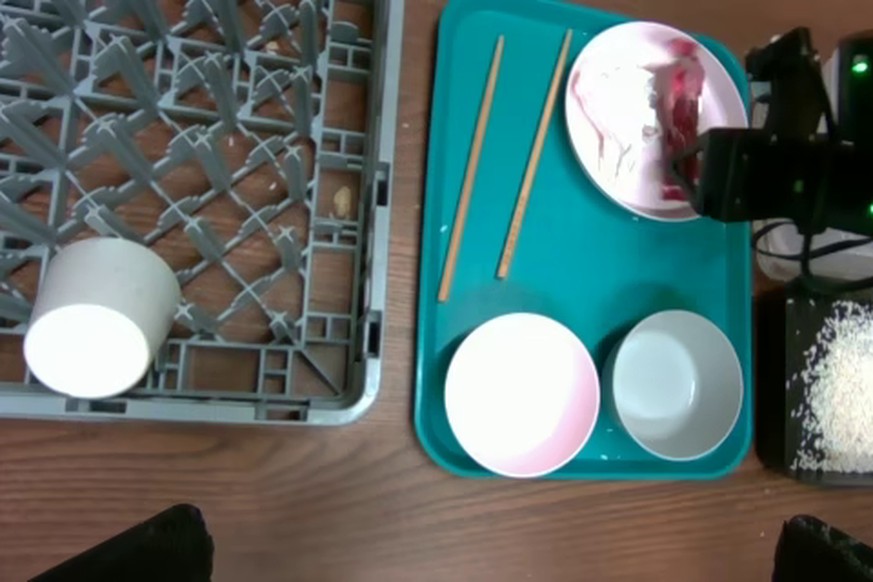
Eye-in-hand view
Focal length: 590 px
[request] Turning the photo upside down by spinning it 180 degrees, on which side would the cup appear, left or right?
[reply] right
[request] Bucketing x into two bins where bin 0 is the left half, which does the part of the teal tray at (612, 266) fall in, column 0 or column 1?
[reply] column 1
